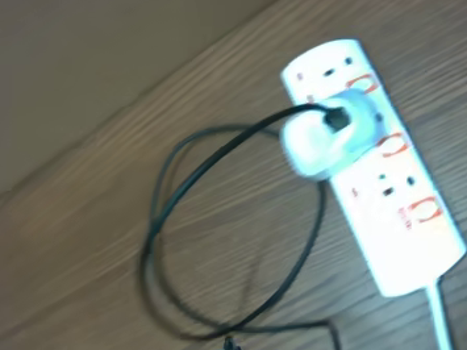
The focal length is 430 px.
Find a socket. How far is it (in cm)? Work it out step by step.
Location: (412, 244)
Endpoints: (332, 184), (414, 146)
Span in pixels = sqrt((414 - 332)**2 + (184 - 146)**2) = 90 px
True span ~ 6.8 cm
Distance = focal length * true span / span in pixels = 430 * 6.8 / 90 = 32.5 cm
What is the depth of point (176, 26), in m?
0.40
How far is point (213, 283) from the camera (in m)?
0.40
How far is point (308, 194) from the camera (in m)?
0.37
